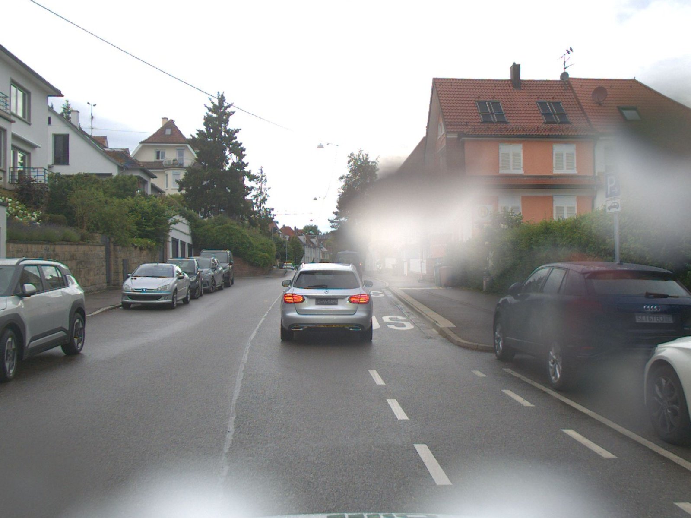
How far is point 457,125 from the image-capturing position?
142ft

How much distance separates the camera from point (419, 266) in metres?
46.7

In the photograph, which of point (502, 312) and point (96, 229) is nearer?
point (502, 312)

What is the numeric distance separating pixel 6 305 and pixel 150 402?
9.98 ft

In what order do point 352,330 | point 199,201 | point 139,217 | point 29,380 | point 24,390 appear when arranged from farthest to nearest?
point 199,201 > point 139,217 > point 352,330 > point 29,380 > point 24,390

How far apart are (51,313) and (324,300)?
14.6 ft

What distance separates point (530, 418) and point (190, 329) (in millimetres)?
10291

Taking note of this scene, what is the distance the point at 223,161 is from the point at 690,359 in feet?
186

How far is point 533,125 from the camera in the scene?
4374cm

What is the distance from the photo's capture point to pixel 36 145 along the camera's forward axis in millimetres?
36868

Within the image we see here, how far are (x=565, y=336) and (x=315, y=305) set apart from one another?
202 inches

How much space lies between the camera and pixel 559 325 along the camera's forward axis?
331 inches

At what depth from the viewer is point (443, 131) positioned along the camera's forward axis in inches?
1866

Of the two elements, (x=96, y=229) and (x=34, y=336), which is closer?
(x=34, y=336)

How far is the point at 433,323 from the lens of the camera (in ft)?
53.3

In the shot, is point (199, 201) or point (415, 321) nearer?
point (415, 321)

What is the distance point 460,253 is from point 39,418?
1025 inches

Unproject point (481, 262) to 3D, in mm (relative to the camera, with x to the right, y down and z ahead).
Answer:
(5376, 134, 27578)

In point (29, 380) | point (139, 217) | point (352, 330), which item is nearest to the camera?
point (29, 380)

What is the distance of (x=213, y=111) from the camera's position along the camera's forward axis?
200ft

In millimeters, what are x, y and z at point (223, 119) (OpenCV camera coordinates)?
(-10591, -11537, 60616)

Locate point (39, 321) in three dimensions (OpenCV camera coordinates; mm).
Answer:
(-4506, 880, 10261)

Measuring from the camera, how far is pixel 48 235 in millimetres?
23229
